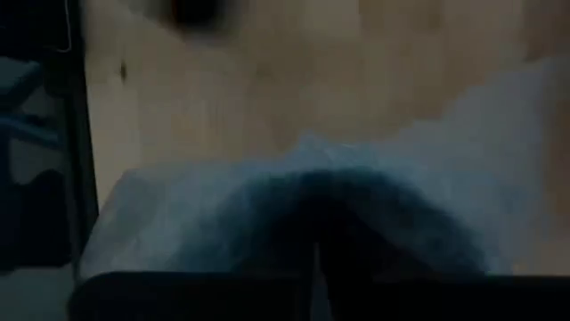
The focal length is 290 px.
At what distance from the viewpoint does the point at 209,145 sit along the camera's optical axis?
0.155 m

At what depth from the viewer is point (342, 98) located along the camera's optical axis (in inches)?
6.03

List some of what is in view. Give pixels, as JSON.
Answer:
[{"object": "sheet", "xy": [312, 191]}]

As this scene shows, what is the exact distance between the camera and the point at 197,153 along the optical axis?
0.507ft

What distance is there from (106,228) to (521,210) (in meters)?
0.233

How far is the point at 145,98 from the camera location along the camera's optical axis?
15.4cm

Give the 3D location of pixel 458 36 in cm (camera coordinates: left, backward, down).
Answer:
(-8.6, -14.3, -6.3)

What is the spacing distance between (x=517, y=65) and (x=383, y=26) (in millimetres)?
69

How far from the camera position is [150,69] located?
15.3 cm

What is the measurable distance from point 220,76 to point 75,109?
81 mm

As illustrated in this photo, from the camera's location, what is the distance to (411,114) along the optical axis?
5.95 inches

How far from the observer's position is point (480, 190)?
158 millimetres

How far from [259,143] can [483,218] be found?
0.430 ft

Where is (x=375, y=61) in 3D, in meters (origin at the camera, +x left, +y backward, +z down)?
(-0.046, -0.150, -0.052)

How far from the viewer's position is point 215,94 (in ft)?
0.509
